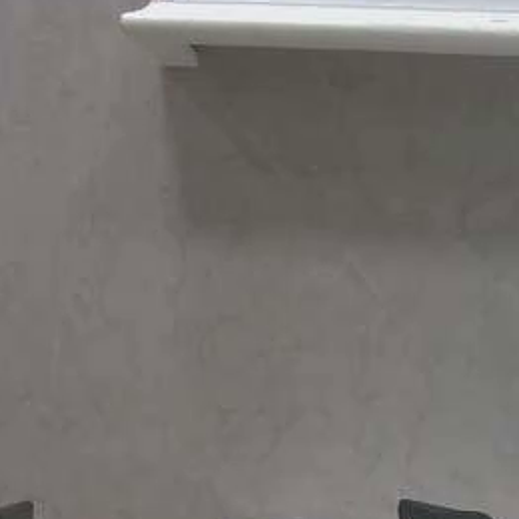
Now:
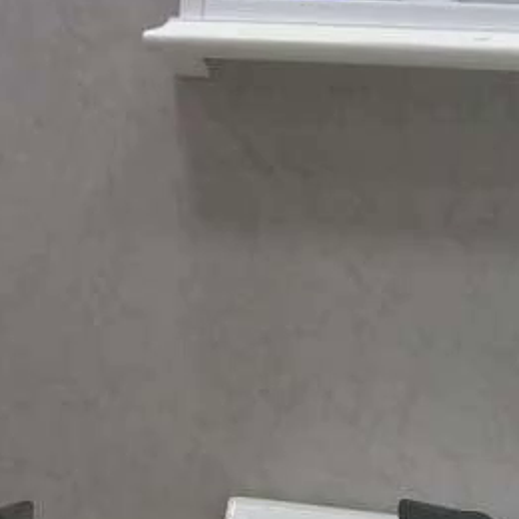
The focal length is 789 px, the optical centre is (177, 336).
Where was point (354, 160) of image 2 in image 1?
[357, 158]
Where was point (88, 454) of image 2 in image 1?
[70, 476]
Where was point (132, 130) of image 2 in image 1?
[116, 126]
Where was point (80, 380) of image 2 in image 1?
[61, 396]
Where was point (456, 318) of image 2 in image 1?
[469, 331]
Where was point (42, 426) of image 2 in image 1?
[21, 445]
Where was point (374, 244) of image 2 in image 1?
[379, 250]
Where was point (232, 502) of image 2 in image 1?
out of view
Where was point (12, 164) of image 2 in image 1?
out of view
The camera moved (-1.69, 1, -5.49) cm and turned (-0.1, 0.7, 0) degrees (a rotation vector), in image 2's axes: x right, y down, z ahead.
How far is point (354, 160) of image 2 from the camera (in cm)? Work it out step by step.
Same point in image 1: (357, 158)
Lens distortion: small
Corrected for the turn = (357, 158) rotated by (0.1, -0.7, 0) degrees = (347, 157)
Disparity in x = 347 − 354 = -7 px, too small to triangulate
Depth ≈ 63.9 cm
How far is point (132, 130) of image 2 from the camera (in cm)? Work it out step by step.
Same point in image 1: (116, 126)
Lens distortion: small
Corrected for the turn = (116, 126) rotated by (0.1, -0.7, 0) degrees = (106, 124)
Disparity in x = 106 − 132 = -26 px
Pixels from centre = 106 − 177 = -71 px
Depth = (focal length × move right − pixels from centre × move ahead) ÷ disparity = (789 × (-1.69) − (-71) × (-5.49)) ÷ (-26) = (-1333.41 − 389.79) ÷ (-26) = -1723.2 ÷ (-26) = 66.3 cm
